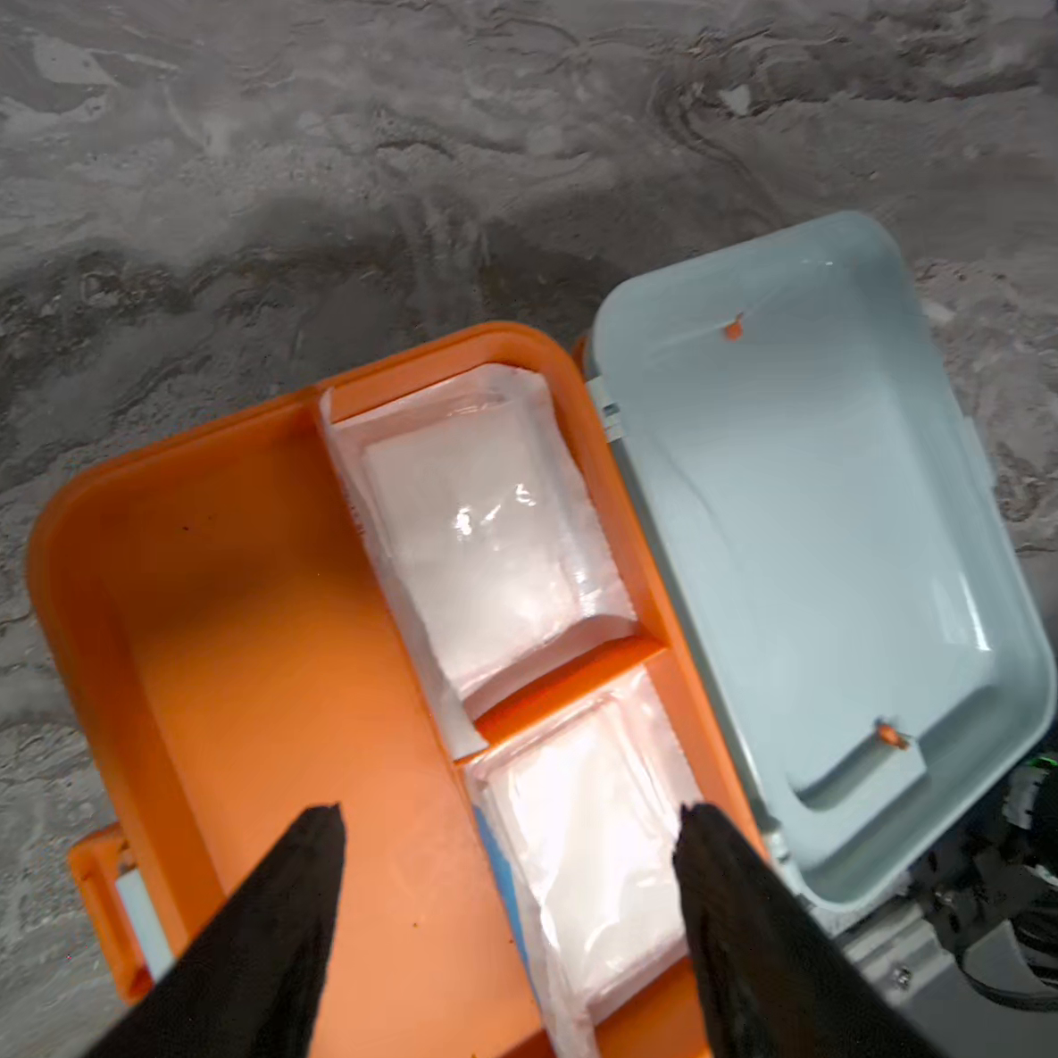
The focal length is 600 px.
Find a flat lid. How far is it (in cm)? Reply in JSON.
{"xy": [813, 556], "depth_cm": 24.5}
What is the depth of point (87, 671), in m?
0.151
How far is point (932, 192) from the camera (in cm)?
39.4
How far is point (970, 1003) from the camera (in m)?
0.341
